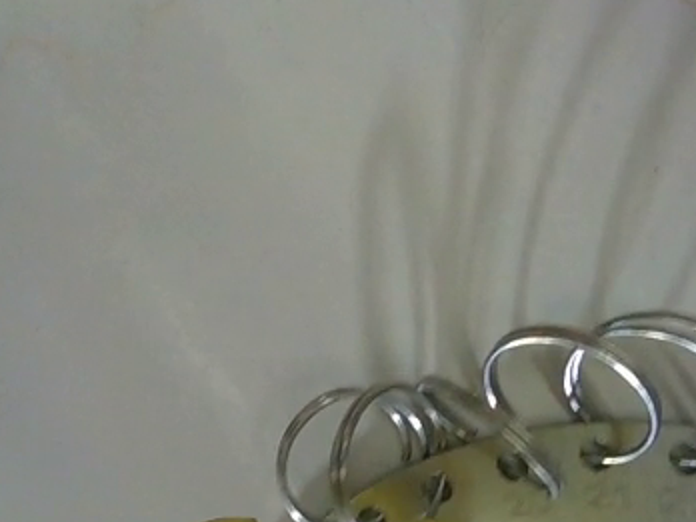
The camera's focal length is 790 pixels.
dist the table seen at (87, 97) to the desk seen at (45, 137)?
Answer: ~10 millimeters
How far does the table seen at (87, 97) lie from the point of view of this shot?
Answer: ~129 millimeters
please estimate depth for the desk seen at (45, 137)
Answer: ~132 millimeters
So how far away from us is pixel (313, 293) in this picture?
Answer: ~121 millimeters
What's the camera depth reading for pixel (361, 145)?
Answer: ~118 millimeters
